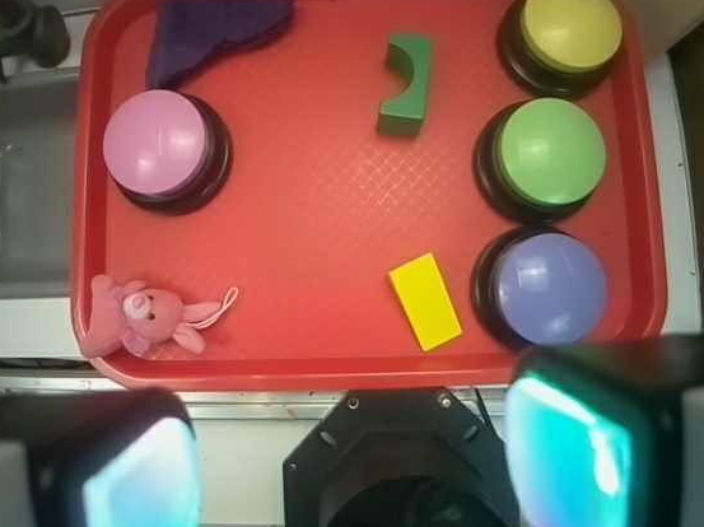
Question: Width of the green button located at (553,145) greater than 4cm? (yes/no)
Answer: yes

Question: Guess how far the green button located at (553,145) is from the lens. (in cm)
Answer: 26.7cm

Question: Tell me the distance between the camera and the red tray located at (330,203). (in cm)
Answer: 29.8cm

